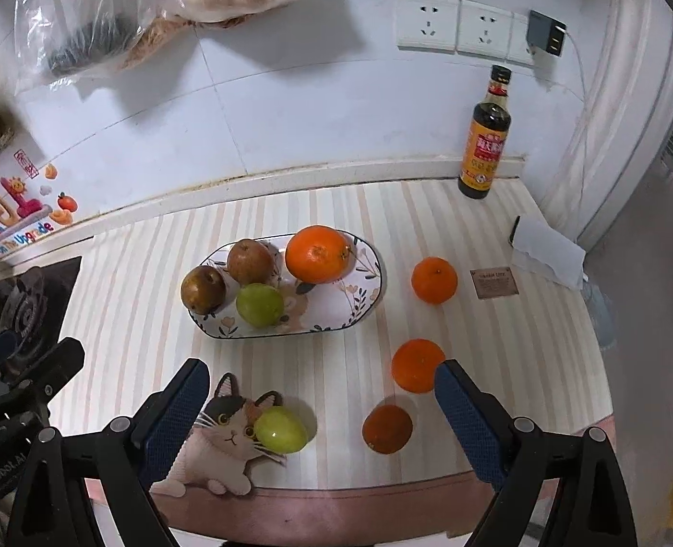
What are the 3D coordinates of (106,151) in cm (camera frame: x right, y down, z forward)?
(-40.7, -22.2, 37.7)

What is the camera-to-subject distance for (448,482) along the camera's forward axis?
0.866 ft

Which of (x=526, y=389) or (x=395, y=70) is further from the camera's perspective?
(x=395, y=70)

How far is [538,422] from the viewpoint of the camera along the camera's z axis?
284 mm

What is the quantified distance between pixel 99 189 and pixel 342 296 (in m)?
0.532

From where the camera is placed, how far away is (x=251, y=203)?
514 mm

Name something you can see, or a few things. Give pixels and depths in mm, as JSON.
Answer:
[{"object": "white tissue", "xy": [546, 251], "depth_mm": 395}, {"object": "oval flowered plate", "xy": [361, 299], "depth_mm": 384}, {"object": "darker orange-red fruit", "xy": [387, 428], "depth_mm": 268}, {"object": "dark sauce bottle", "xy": [486, 141], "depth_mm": 381}, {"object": "loose green fruit", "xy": [281, 430], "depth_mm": 276}, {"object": "large orange", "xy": [318, 253], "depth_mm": 353}]

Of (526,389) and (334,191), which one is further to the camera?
(334,191)

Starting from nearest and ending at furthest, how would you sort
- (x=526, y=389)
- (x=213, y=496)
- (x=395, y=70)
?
1. (x=213, y=496)
2. (x=526, y=389)
3. (x=395, y=70)

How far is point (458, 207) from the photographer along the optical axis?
47.7cm

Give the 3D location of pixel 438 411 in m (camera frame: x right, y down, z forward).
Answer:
(0.123, 0.164, 0.313)

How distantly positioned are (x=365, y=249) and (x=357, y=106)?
220 millimetres

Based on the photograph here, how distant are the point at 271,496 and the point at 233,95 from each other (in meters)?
0.534

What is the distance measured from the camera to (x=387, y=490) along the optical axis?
0.268 meters

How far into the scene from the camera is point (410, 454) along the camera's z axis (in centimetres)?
28.9

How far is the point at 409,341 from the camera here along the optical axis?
12.97 inches

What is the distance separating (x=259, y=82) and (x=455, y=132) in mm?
329

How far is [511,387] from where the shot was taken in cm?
31.6
